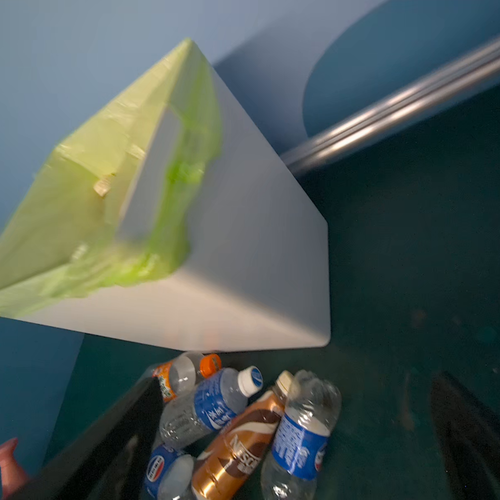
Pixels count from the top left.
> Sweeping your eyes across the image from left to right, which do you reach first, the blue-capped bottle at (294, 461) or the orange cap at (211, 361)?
The orange cap
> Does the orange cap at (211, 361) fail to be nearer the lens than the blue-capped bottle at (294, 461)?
Yes
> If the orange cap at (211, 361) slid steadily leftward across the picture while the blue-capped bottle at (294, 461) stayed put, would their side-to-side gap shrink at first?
No
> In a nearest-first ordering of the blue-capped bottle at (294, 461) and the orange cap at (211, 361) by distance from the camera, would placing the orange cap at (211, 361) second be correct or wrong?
Correct
